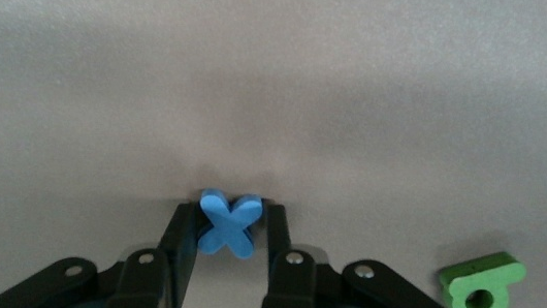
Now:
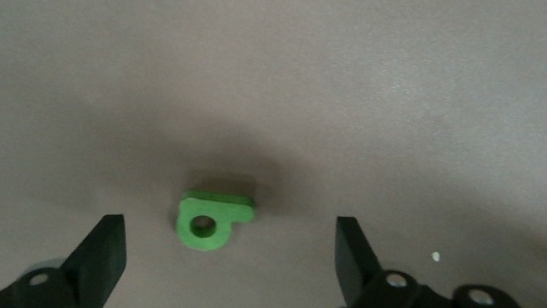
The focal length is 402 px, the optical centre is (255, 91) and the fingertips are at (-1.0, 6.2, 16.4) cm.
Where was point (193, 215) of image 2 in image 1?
[466, 294]
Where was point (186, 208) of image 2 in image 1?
[456, 290]
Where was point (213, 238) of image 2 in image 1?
out of view
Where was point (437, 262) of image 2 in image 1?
out of view
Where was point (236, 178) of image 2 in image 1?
[484, 238]
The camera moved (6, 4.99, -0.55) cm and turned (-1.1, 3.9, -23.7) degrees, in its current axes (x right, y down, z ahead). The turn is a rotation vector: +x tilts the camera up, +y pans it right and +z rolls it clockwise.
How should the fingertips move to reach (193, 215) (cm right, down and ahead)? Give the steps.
Same point in image 1: (466, 294)
Lens distortion: small
Without the rotation = (466, 294) rotated by (1.1, -3.9, 23.7) degrees = (338, 339)
Disparity in x = 338 - 193 = 145 px
Pixels from centre = 338 - 255 = 83 px
Depth = (focal length * move right - pixels from centre * move ahead) / disparity = (402 * 6 - 83 * (-0.55)) / 145 = (2412 - (-45.65)) / 145 = 2457.65 / 145 = 16.9 cm
Right of the camera = (x - centre x) * depth / focal length = (193 - 255) * 16.9 / 402 = -2.6 cm
Down from the camera = (y - centre y) * depth / focal length = (215 - 91) * 16.9 / 402 = 5.2 cm
From the fingertips = (right, down, depth) - fingertips = (-2.6, 5.2, 16.9) - (-1.0, 6.2, 16.4) = (-1.6, -1.0, 0.5) cm
Between the fingers? maybe
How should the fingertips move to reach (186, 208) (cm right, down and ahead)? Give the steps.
Same point in image 1: (456, 290)
Lens distortion: small
Without the rotation = (456, 290) rotated by (1.1, -3.9, 23.7) degrees = (331, 332)
Disparity in x = 331 - 186 = 145 px
Pixels from centre = 331 - 255 = 76 px
Depth = (focal length * move right - pixels from centre * move ahead) / disparity = (402 * 6 - 76 * (-0.55)) / 145 = (2412 - (-41.8)) / 145 = 2453.8 / 145 = 16.9 cm
Right of the camera = (x - centre x) * depth / focal length = (186 - 255) * 16.9 / 402 = -2.9 cm
Down from the camera = (y - centre y) * depth / focal length = (208 - 91) * 16.9 / 402 = 4.9 cm
From the fingertips = (right, down, depth) - fingertips = (-2.9, 4.9, 16.9) - (-1.0, 6.2, 16.4) = (-1.9, -1.3, 0.5) cm
Between the fingers? maybe
